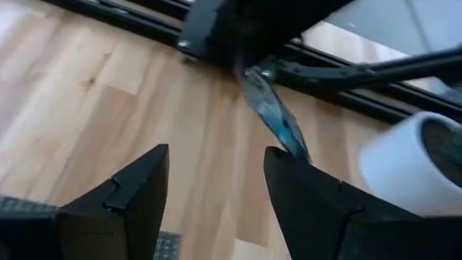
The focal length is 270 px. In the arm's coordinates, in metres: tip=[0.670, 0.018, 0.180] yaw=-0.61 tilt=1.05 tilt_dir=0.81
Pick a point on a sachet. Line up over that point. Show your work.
Sachet: pixel (271, 110)
Spot straight below the gripper: (165, 244)
Gap right in the picture ≈ 0.012 m
Gap up in the picture ≈ 0.012 m
Picture right, in the arm's axes = (cos(yaw), sin(yaw)) = (cos(-0.61), sin(-0.61)) = (0.820, -0.573)
Picture up, in the arm's axes = (-sin(yaw), cos(yaw)) = (0.573, 0.820)
Move = gap right · picture right + gap up · picture up = 0.012 · (0.820, -0.573) + 0.012 · (0.573, 0.820) = (0.017, 0.003) m
Goal = tip + move = (0.670, 0.018) + (0.017, 0.003) = (0.687, 0.021) m
Length of the move = √(0.017² + 0.003²) = 0.017 m
Lined up to begin with (within 0.02 m)? 0.017 < 0.02, so yes
